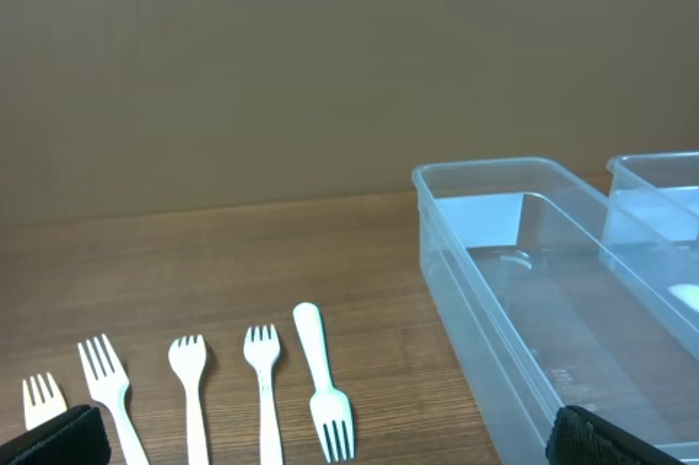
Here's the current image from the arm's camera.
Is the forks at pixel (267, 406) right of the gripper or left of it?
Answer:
left
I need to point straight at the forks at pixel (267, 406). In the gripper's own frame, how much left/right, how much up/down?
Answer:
left by 4.4 cm / down by 16.1 cm
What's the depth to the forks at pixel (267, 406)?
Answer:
32.7 cm
